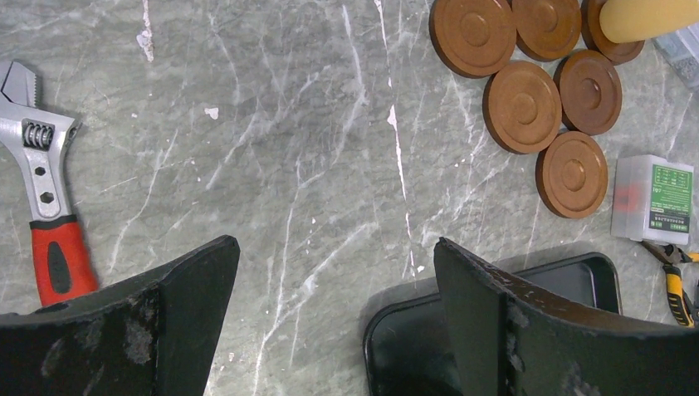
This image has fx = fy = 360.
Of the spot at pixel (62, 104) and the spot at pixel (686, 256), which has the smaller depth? spot at pixel (62, 104)
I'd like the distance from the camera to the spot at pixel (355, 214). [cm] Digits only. 36.5
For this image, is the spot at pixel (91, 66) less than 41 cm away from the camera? yes
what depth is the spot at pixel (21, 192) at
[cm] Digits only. 27.8
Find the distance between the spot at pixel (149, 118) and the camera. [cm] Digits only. 30.8
